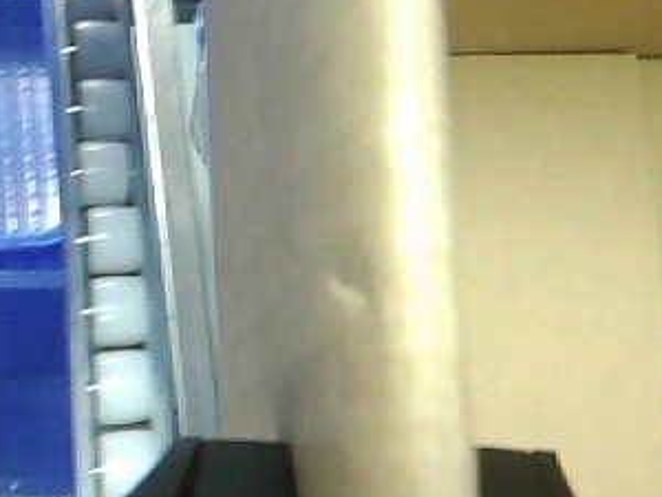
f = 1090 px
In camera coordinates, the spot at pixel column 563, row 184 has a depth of thirty-four centimetres.
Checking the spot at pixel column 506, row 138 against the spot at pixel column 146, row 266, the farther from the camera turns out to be the spot at pixel column 146, row 266.
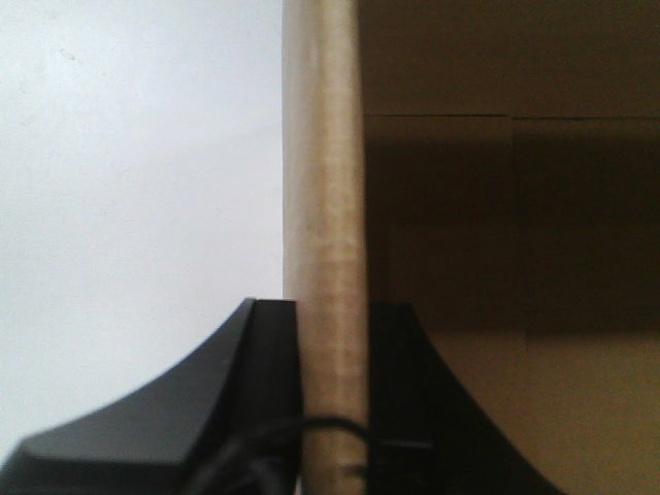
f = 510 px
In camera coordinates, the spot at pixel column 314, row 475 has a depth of eight centimetres.
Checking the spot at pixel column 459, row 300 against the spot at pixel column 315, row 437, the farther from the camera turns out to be the spot at pixel column 459, row 300.
